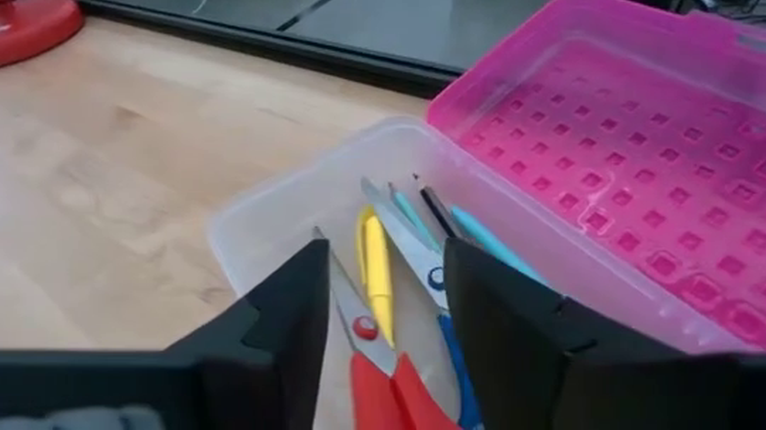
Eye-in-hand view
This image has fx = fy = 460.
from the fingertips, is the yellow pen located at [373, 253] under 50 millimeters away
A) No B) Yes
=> A
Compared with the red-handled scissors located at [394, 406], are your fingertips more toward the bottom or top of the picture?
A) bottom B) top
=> B
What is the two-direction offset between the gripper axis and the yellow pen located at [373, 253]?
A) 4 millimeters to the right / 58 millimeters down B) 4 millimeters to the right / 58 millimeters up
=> A
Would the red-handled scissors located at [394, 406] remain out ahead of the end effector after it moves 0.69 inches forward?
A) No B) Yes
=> B
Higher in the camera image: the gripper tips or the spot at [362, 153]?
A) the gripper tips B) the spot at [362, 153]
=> B
